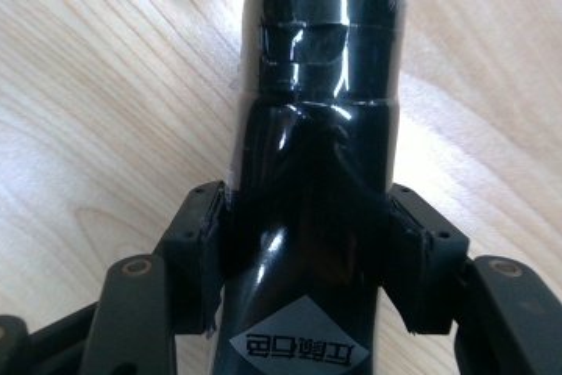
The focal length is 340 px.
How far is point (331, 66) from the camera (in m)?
0.069
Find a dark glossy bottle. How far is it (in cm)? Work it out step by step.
Location: (309, 175)
Edge pixels: (228, 180), (385, 195)
Apparent size = √((385 - 228)² + (195 - 180)²) = 158 px
Physical size ≈ 3.6 cm
Depth = focal length · physical size / apparent size = 340 · 3.6 / 158 = 7.7 cm
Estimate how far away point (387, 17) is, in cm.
7.1
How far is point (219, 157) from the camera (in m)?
0.124
